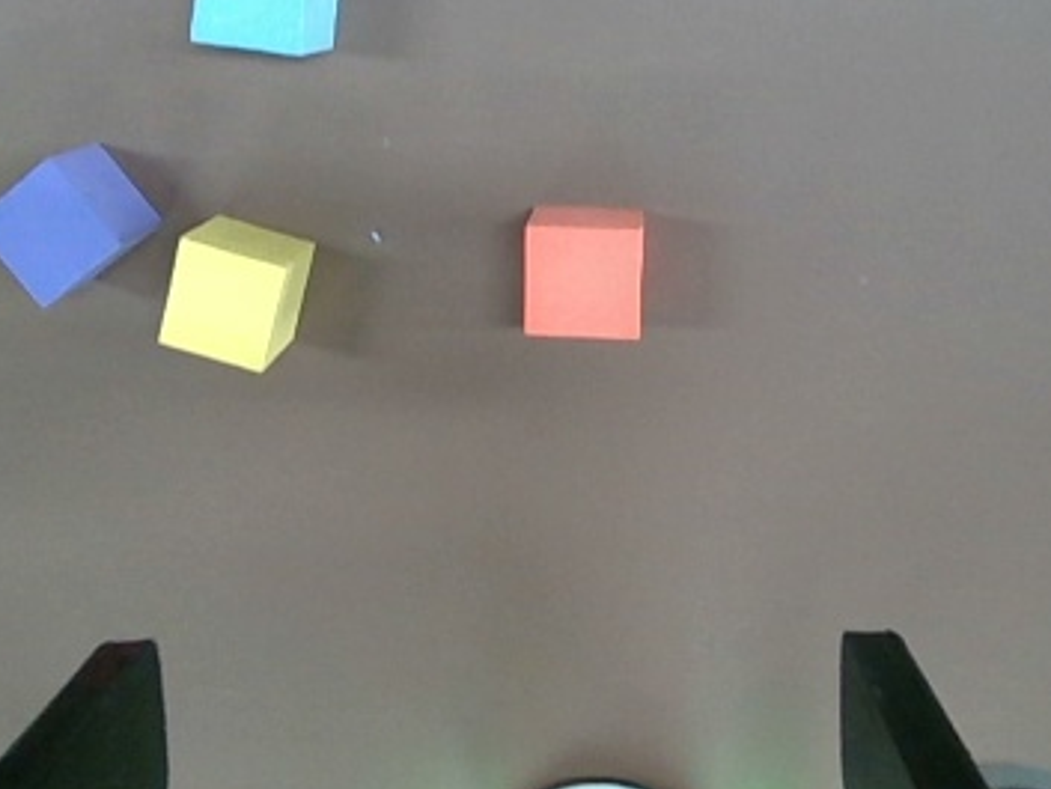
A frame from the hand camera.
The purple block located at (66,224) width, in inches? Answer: 3 inches
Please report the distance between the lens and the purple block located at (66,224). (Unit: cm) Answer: 62 centimetres
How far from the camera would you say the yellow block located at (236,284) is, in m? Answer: 0.62 metres
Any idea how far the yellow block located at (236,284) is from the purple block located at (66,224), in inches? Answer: 4 inches
